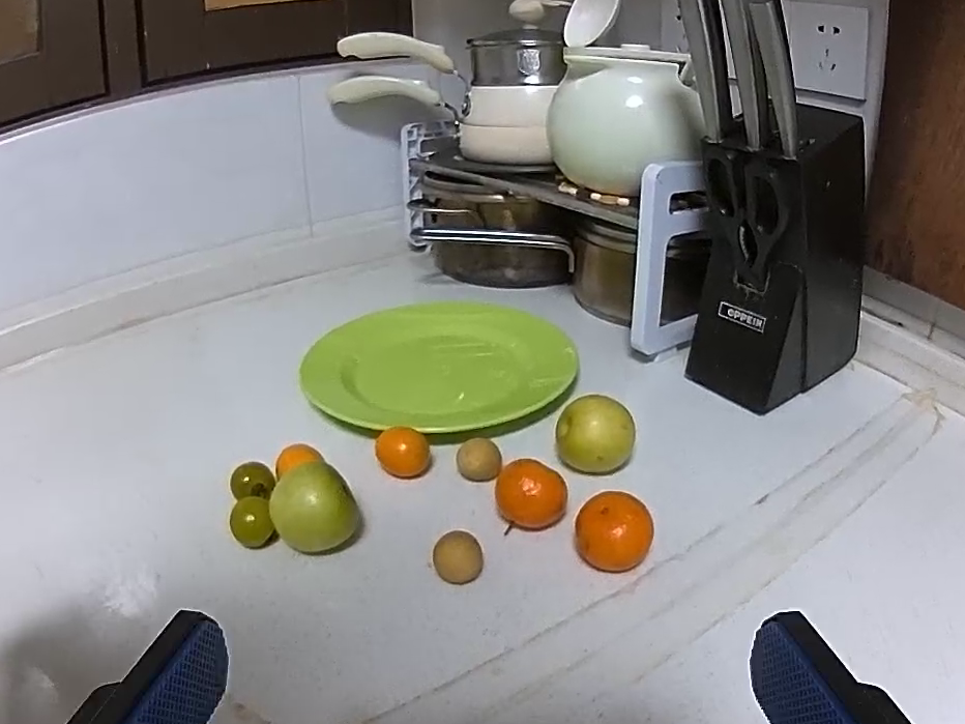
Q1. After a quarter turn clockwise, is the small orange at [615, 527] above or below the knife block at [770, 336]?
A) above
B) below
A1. A) above

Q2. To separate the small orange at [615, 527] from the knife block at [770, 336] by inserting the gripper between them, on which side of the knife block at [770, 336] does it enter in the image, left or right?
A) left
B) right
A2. A) left

